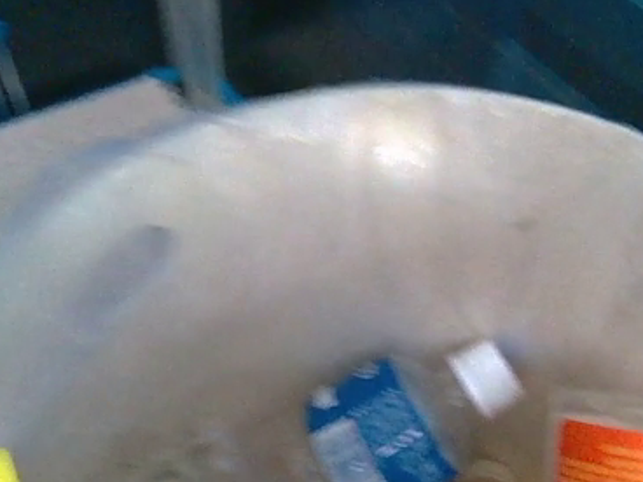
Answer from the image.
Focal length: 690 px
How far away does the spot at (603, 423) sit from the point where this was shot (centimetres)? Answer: 22.3 centimetres
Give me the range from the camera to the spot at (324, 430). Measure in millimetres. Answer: 293 millimetres
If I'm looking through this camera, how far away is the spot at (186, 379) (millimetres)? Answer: 271 millimetres
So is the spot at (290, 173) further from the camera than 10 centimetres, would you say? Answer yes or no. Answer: yes
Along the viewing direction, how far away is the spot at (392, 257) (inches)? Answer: 10.9 inches
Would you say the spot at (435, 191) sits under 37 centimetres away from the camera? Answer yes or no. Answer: yes
